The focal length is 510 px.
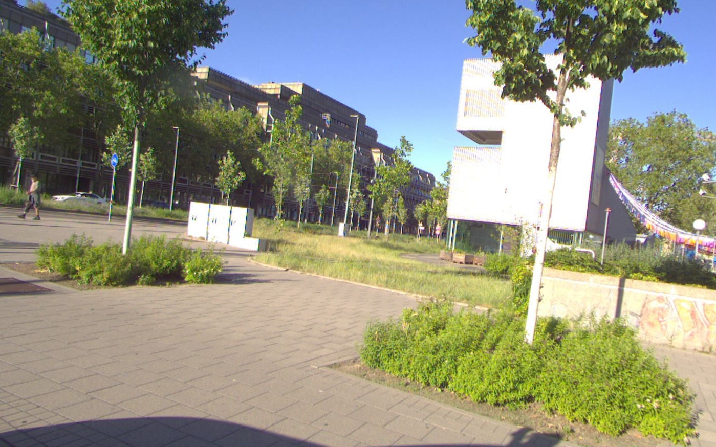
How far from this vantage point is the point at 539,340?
5.60 m

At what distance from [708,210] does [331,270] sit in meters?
70.8

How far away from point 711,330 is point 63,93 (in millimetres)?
63389

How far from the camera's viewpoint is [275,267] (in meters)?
12.4

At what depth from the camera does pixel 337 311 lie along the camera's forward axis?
7650 mm

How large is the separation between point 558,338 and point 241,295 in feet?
16.0

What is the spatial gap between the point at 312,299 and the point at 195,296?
1787 mm

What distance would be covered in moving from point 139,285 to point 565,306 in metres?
6.95

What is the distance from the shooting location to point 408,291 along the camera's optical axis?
1039 cm

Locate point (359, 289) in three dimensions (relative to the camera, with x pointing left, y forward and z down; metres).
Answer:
(-0.04, 10.25, 1.30)

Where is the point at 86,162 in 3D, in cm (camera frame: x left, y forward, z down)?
(3518, 6945, -759)

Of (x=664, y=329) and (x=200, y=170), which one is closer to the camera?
(x=664, y=329)

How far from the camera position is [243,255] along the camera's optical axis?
15.6m

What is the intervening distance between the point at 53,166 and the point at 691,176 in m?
79.2

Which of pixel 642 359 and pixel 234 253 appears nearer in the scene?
pixel 642 359

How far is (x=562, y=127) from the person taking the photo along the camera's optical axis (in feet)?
16.7

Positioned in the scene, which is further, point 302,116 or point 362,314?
point 302,116

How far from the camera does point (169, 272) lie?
29.2 feet

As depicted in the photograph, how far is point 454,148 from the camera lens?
35559 mm

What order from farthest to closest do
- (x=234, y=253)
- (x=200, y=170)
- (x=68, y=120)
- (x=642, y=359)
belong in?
1. (x=200, y=170)
2. (x=68, y=120)
3. (x=234, y=253)
4. (x=642, y=359)

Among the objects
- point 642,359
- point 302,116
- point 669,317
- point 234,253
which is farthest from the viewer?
point 302,116

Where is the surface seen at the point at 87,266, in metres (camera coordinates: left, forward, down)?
(4.04, 7.94, 0.63)

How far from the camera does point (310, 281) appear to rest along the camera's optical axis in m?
10.8
